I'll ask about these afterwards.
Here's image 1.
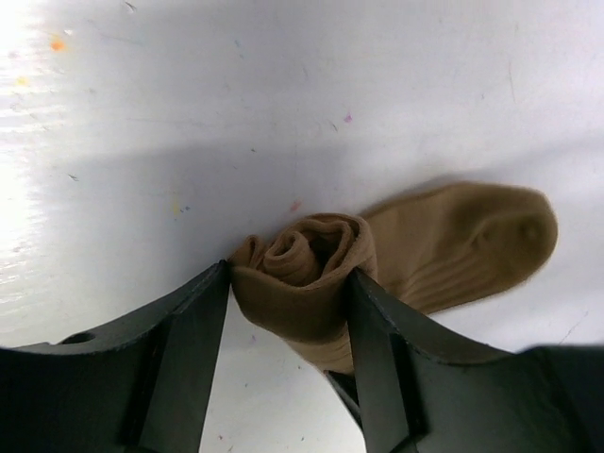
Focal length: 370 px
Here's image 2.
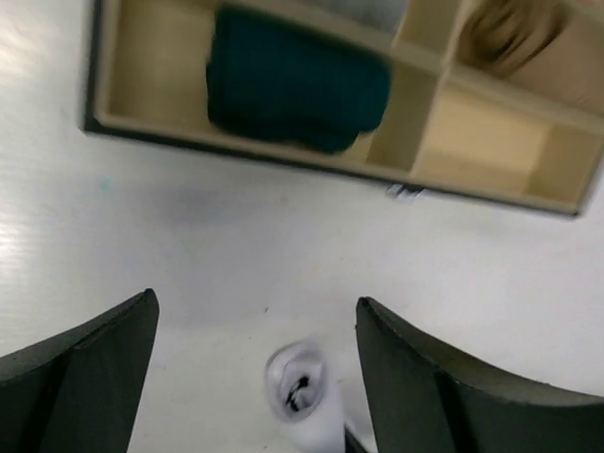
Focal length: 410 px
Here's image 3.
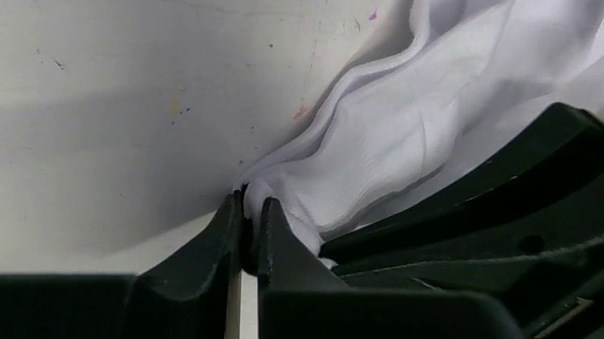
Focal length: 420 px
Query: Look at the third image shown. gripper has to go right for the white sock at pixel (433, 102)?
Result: Yes.
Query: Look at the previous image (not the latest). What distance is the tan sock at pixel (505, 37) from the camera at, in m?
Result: From the lens, the tan sock at pixel (505, 37) is about 0.222 metres away.
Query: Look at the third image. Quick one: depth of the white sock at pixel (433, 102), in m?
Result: In camera coordinates, the white sock at pixel (433, 102) has a depth of 0.181 metres.
